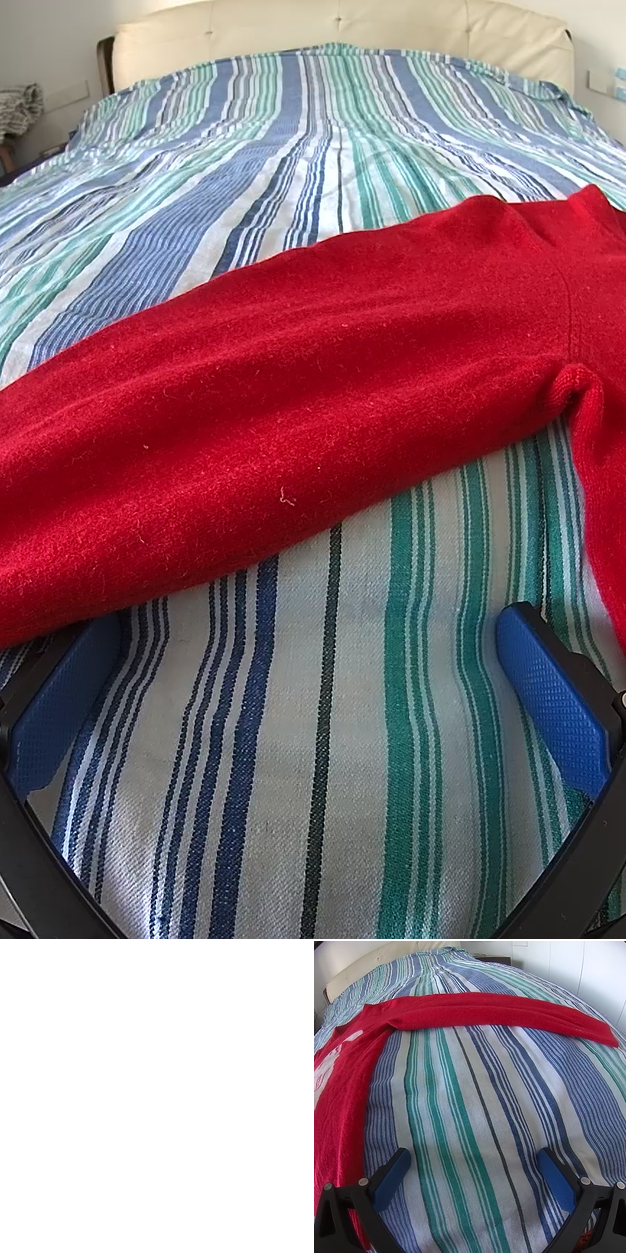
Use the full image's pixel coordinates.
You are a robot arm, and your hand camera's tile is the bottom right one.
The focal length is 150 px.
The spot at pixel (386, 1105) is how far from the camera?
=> Around 11.4 centimetres.
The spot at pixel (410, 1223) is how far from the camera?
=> Around 6.4 centimetres.
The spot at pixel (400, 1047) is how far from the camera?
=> Around 15.7 centimetres.
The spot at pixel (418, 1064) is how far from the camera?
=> Around 13.4 centimetres.
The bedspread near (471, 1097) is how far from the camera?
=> Around 10.6 centimetres.
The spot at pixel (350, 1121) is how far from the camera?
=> Around 9.7 centimetres.
